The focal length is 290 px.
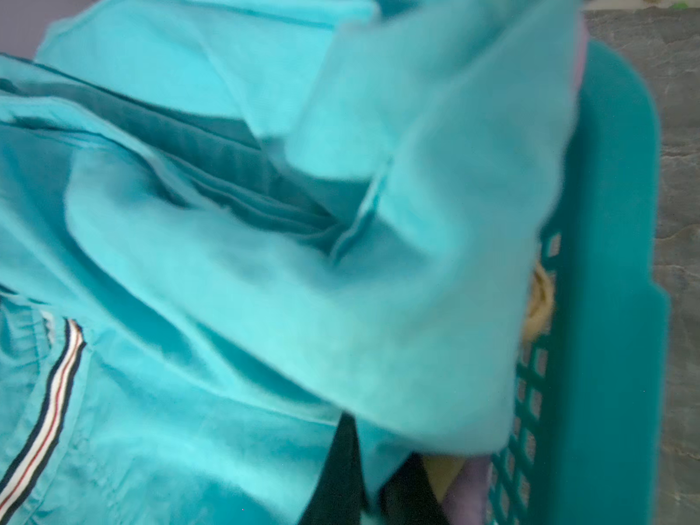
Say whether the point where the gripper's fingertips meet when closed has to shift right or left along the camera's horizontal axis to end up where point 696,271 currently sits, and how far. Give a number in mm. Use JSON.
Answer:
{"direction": "right", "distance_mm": 153}

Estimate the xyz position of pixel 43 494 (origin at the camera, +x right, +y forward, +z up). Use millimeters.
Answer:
(-151, 155, -107)

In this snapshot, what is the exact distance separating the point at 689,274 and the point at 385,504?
0.17 metres

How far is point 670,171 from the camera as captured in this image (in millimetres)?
141

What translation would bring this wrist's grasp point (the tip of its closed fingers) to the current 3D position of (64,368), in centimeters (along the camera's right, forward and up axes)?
(-15.2, 6.0, 0.0)

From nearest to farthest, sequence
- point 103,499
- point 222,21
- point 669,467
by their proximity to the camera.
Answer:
point 222,21 → point 669,467 → point 103,499

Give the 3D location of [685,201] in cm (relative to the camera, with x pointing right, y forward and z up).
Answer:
(16.6, 13.6, 2.8)

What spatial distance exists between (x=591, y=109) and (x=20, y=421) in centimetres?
27.0

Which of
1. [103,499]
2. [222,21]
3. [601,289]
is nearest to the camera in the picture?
[601,289]

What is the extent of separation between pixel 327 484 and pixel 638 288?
82 mm

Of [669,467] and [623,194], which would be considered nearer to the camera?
[623,194]

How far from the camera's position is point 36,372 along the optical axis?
0.529 feet

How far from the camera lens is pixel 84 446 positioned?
15.3 centimetres

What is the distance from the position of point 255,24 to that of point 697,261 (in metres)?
0.21

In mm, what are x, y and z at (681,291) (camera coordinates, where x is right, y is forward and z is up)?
(157, 131, -13)

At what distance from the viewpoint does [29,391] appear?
0.16m

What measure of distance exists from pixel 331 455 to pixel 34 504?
0.609 ft

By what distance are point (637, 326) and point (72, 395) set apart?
0.23m

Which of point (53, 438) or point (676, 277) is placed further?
point (53, 438)

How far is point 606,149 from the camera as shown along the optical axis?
0.07 metres

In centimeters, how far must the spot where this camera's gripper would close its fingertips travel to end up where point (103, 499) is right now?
14.7

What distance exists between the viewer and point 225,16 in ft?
0.32

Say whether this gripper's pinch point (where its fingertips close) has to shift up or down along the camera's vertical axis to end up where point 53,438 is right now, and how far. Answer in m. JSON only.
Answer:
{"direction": "down", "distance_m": 0.032}

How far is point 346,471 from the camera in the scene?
0.218ft

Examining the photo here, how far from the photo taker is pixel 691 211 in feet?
0.44

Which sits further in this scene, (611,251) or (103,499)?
(103,499)

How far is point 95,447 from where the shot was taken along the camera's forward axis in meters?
0.15
